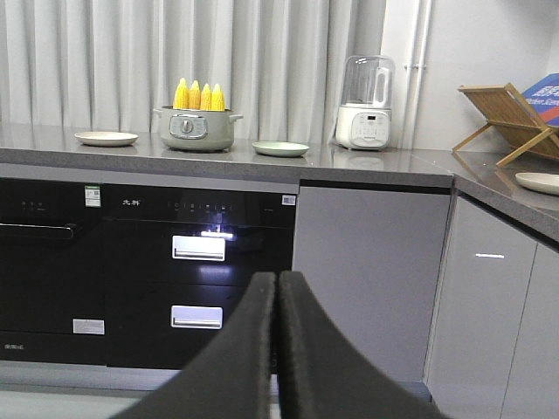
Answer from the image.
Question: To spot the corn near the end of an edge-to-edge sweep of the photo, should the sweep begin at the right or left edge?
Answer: Right.

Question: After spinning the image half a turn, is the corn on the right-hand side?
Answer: Yes.

